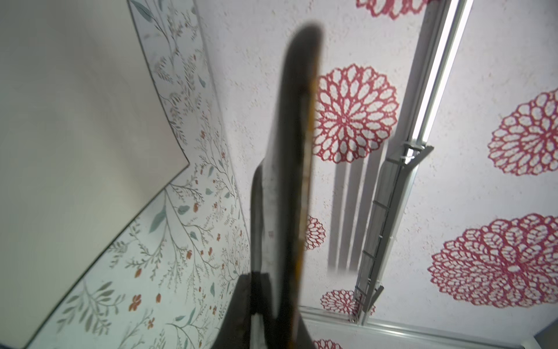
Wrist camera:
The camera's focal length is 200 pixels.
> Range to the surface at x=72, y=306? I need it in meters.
0.171 m.
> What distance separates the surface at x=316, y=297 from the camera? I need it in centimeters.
Estimated at 83.2 cm.
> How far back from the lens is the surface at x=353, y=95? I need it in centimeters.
Its depth is about 40.9 cm.
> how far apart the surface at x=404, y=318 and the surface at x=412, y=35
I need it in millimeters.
approx 917 mm
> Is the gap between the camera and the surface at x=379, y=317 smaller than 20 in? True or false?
False.
